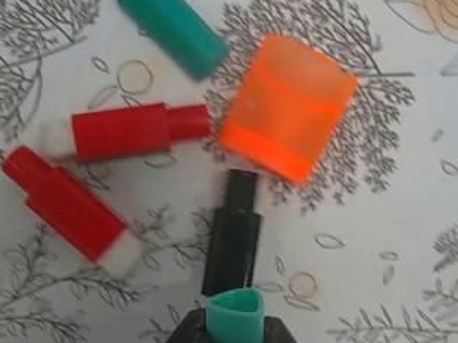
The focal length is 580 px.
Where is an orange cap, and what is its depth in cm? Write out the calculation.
Position in the image: (290, 105)
Opposite edges: (259, 163), (316, 51)
Size in pixels = sqrt((316 - 259)**2 + (163 - 51)**2) = 126 px
Real size ~ 3.1 cm
Depth = focal length * real size / size in pixels = 580 * 3.1 / 126 = 14.3 cm
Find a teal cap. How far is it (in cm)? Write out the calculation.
Position in the image: (150, 2)
Opposite edges: (153, 37), (187, 3)
Size in pixels = sqrt((187 - 153)**2 + (37 - 3)**2) = 48 px
Real size ~ 1.2 cm
Depth = focal length * real size / size in pixels = 580 * 1.2 / 48 = 14.5 cm
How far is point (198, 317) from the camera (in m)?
0.139
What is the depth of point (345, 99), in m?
0.147
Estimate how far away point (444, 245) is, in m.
0.164
